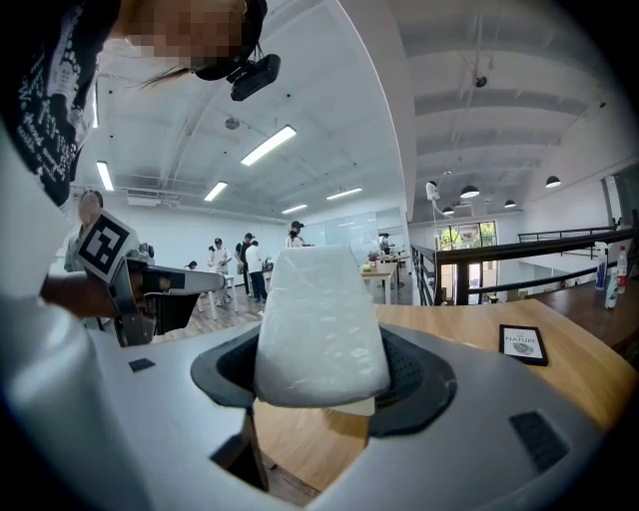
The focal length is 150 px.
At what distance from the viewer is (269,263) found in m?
3.905

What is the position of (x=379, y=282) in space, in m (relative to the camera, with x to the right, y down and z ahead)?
(1.738, 0.932, 4.256)

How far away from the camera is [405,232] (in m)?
4.566

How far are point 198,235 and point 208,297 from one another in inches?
83.82

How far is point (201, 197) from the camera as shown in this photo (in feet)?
13.269

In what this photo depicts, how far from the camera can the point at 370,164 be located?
4.106 m

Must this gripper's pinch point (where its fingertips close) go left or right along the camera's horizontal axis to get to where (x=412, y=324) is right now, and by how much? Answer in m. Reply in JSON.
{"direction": "right", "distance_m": 0.373}

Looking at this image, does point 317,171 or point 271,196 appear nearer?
point 317,171

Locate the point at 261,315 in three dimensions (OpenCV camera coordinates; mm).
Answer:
(-1099, 1182, 2542)

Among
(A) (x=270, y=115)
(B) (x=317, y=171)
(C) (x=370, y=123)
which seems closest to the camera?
(A) (x=270, y=115)

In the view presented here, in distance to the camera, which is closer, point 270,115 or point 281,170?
point 270,115

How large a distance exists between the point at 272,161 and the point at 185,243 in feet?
12.292

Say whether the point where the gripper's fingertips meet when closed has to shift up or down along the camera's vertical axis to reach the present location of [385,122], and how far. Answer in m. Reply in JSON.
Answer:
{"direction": "up", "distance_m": 2.767}

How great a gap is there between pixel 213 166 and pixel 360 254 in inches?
208.33

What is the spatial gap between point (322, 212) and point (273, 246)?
2532mm

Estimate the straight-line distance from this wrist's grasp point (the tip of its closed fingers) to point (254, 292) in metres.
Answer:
3.841

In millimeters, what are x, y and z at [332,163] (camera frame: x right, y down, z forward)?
(348, -2596, 4069)

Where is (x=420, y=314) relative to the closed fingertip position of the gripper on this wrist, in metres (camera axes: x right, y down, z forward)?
(0.457, 0.234, 0.475)

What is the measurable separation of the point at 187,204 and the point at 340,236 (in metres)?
5.342

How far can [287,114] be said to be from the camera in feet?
7.057

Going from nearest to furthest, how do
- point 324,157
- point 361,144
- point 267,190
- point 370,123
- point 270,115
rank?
point 270,115, point 370,123, point 361,144, point 324,157, point 267,190

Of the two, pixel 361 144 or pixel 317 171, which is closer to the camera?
pixel 361 144

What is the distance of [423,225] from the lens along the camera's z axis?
505.8 cm

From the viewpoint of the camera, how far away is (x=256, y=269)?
10.873 feet

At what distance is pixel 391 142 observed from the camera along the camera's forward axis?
3096 millimetres

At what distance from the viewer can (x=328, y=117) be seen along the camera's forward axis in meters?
2.338

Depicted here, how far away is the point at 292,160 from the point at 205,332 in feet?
14.013
